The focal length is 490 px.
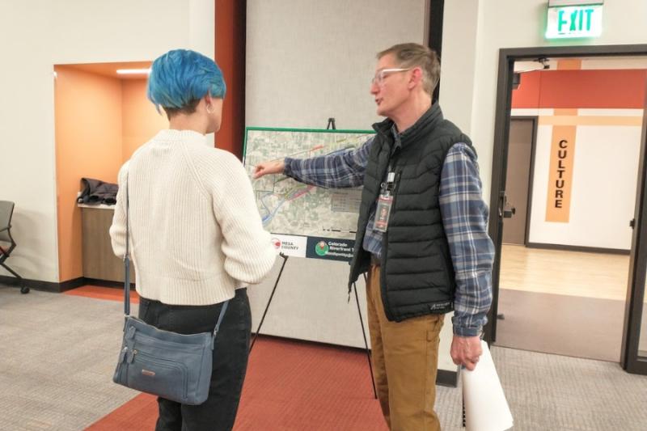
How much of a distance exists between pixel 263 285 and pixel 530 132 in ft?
19.2

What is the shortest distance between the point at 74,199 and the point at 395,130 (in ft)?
13.7

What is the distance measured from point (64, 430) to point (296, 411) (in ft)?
3.76

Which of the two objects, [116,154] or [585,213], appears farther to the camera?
[585,213]

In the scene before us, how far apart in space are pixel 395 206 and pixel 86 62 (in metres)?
3.98

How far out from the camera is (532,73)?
7.52 meters

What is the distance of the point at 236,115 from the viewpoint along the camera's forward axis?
11.2ft

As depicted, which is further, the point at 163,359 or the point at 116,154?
the point at 116,154

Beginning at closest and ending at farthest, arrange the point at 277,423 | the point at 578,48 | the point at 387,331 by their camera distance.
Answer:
the point at 387,331, the point at 277,423, the point at 578,48

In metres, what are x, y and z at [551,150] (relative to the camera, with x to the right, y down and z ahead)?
(3.53, -1.02, 7.55)

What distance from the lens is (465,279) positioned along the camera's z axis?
1.52 m

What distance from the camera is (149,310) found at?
1356 millimetres

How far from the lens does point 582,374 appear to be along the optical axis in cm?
322

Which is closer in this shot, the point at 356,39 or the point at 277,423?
the point at 277,423

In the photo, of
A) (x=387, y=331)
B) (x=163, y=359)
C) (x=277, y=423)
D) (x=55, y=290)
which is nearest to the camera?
(x=163, y=359)

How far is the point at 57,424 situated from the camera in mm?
2438

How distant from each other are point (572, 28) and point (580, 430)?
7.95 ft

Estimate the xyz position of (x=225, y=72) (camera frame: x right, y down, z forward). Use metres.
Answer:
(-0.65, -0.95, 3.24)

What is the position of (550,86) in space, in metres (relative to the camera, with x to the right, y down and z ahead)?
(3.50, -1.98, 7.50)

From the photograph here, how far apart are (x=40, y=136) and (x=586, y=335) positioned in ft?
17.1

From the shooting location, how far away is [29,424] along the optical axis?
2.44m

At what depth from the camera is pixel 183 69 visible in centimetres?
125

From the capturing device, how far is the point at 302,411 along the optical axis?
2602 millimetres
